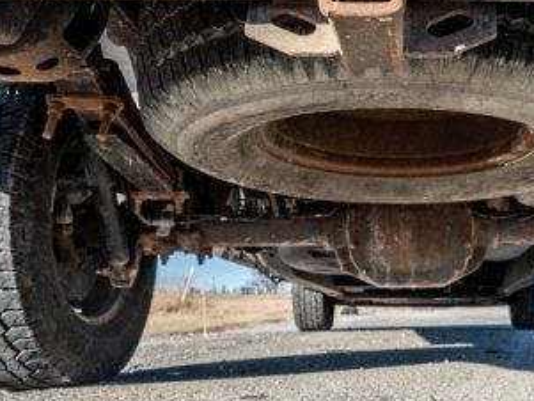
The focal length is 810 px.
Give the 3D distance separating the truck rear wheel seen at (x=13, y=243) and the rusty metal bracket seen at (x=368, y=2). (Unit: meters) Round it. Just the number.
1.0
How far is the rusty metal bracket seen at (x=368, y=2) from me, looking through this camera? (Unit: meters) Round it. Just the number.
0.9
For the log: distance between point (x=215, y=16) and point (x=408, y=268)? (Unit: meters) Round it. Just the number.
0.9
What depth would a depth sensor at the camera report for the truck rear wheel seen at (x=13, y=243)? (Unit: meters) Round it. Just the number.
1.6
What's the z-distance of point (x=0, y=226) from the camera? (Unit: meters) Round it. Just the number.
1.6
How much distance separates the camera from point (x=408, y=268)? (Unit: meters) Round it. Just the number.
1.9
